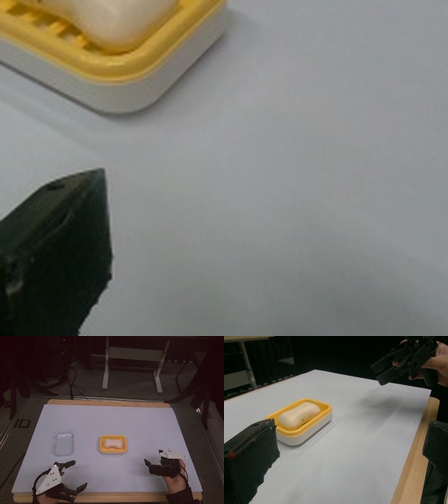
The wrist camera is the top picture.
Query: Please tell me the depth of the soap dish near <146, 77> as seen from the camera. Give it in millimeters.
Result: 209 mm.
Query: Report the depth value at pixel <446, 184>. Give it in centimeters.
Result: 21.2 cm.
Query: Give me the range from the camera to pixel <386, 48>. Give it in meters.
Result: 0.266 m.
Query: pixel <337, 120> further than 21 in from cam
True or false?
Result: False.
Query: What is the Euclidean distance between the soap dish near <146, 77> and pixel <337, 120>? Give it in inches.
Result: 3.6 in.
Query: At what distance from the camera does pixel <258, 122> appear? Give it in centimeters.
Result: 23.2 cm.
